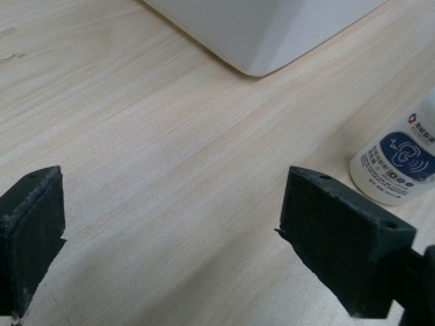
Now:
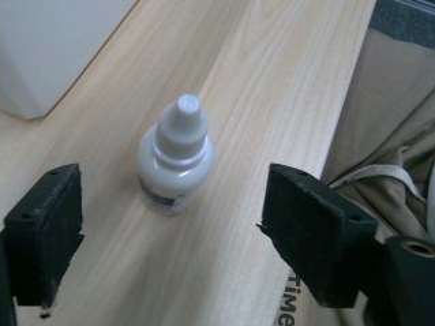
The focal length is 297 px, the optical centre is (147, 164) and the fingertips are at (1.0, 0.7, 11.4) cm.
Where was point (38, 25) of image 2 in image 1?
out of view
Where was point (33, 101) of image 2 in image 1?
[273, 53]
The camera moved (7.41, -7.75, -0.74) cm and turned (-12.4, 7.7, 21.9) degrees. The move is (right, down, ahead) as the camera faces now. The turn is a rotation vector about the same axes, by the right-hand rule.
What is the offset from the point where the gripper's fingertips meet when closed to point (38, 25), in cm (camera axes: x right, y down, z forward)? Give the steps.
Same point in image 1: out of view, so can't triangulate
Estimated depth: about 12.7 cm
Right of the camera = (x - centre x) * depth / focal length = (38 - 147) * 12.7 / 297 = -4.7 cm
Down from the camera = (y - centre y) * depth / focal length = (25 - 164) * 12.7 / 297 = -5.9 cm
From the fingertips = (right, down, depth) - fingertips = (-4.7, -5.9, 12.7) - (1.0, 0.7, 11.4) = (-5.7, -6.6, 1.3) cm
If I closed now, would that point be between the fingertips? no
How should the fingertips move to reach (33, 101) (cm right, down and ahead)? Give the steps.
Same point in image 1: (273, 53)
Lens distortion: small
With the camera's turn undone = (273, 53) rotated by (12.4, -7.7, -21.9) degrees = (175, -57)
Shift in y = -57 - 101 = -158 px
Pixels from centre = -57 - 164 = -221 px
Depth = (focal length * move down - pixels from centre * move ahead) / shift = (297 * (-7.75) - (-221) * (-0.74)) / (-158) = (-2301.75 - 163.54) / (-158) = -2465.29 / (-158) = 15.6 cm
Right of the camera = (x - centre x) * depth / focal length = (33 - 147) * 15.6 / 297 = -6.0 cm
Down from the camera = (y - centre y) * depth / focal length = (101 - 164) * 15.6 / 297 = -3.3 cm
From the fingertips = (right, down, depth) - fingertips = (-6.0, -3.3, 15.6) - (1.0, 0.7, 11.4) = (-7.0, -4.0, 4.2) cm
If I closed now, would that point be between the fingertips? no
